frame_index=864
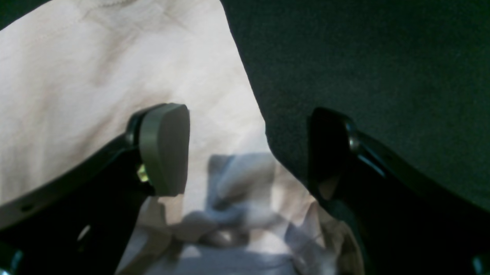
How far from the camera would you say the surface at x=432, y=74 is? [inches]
5.2 in.
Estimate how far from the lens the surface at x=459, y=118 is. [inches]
5.2 in.
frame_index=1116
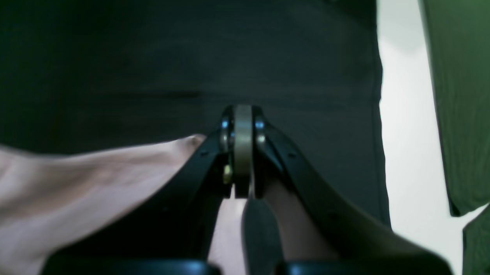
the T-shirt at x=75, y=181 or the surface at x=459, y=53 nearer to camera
The T-shirt at x=75, y=181.
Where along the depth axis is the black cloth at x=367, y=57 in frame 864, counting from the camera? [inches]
5.0 in.
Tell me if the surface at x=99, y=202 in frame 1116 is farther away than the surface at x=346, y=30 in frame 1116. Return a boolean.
False
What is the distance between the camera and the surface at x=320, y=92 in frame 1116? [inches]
9.5 in.
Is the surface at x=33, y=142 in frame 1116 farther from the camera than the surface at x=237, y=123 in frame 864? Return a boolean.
True
